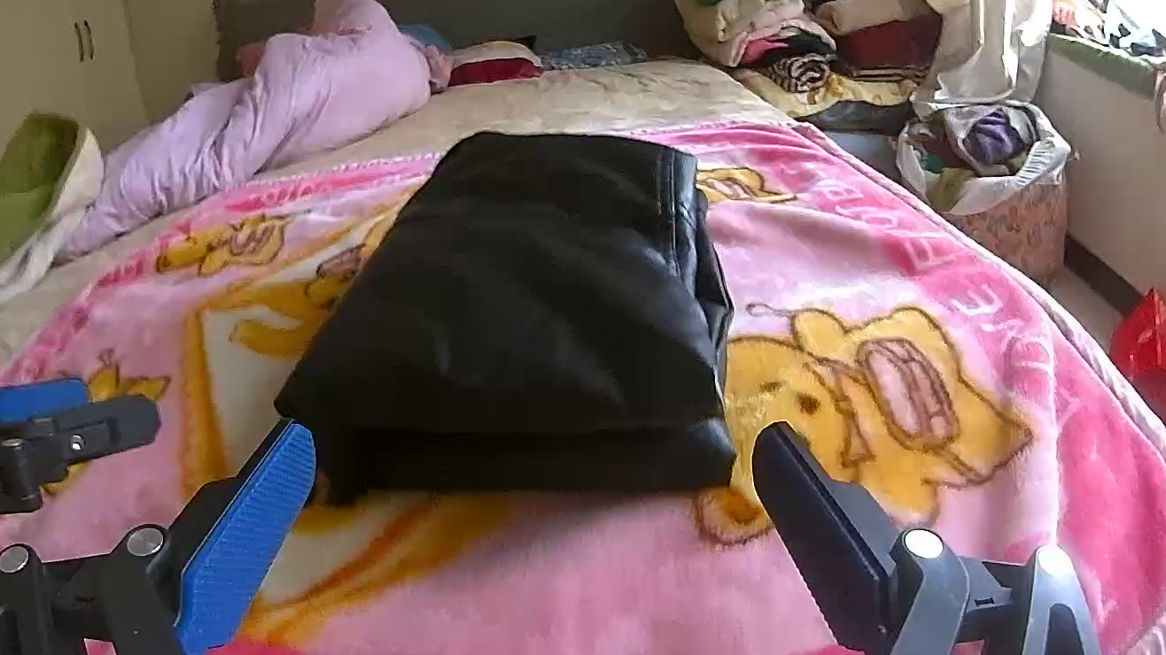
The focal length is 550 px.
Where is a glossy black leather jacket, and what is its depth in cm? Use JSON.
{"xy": [530, 305], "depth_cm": 23.8}
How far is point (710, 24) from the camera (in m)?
1.591
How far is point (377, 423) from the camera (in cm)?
22.6
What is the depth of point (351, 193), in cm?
72.0
